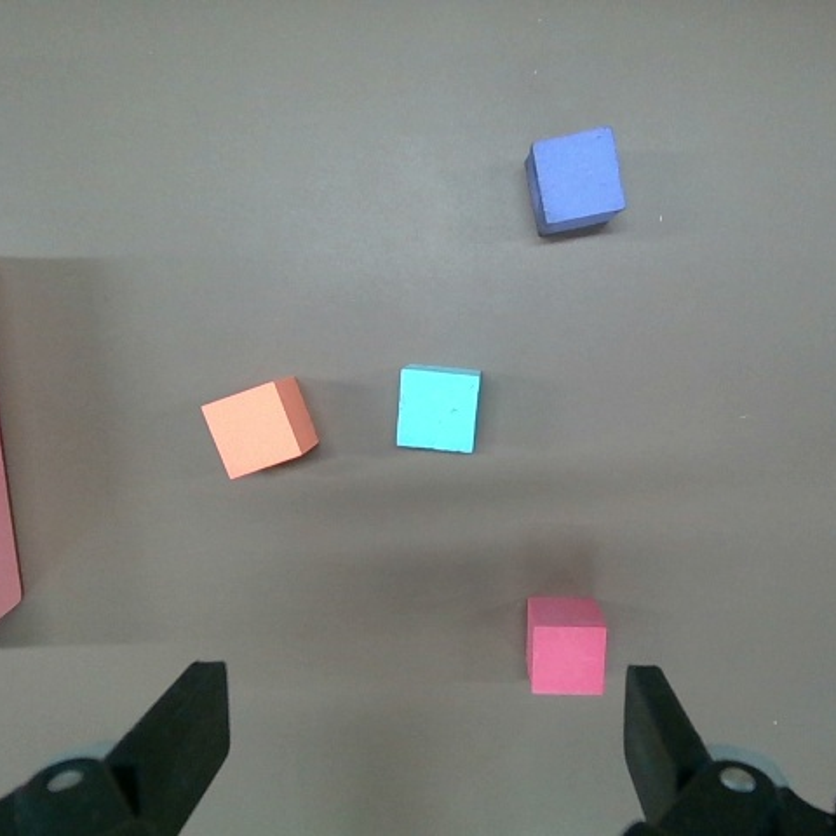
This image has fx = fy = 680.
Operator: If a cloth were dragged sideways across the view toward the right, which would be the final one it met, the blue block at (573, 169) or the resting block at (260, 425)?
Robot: the blue block
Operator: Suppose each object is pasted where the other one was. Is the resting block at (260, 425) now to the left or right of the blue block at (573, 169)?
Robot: right
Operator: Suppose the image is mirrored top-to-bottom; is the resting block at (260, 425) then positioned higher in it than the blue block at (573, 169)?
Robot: yes
